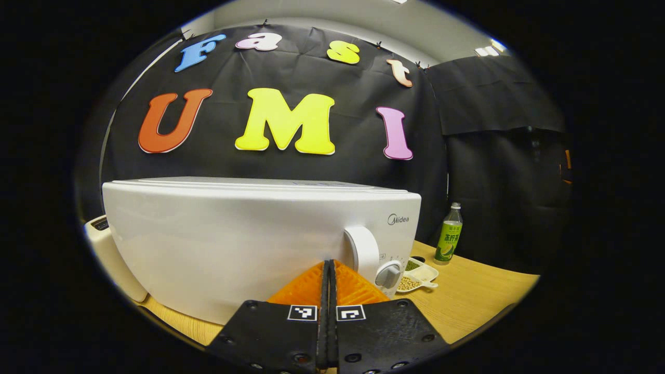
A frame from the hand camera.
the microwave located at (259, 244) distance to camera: 110 millimetres
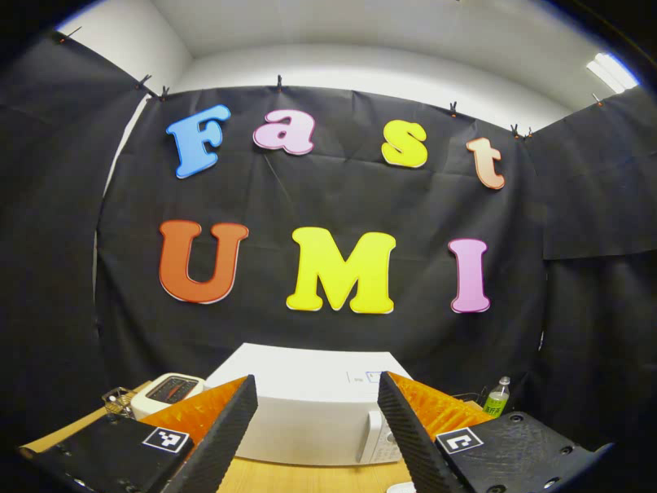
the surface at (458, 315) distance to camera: 785 millimetres
